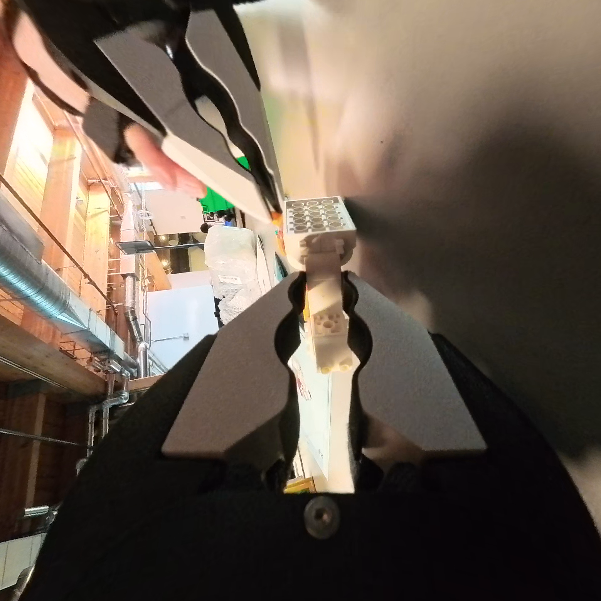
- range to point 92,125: 16 cm.
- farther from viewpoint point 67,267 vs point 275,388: Point 67,267.
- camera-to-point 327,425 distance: 29 cm.
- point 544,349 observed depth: 7 cm.
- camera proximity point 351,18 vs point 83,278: Point 351,18.
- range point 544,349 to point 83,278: 630 cm.
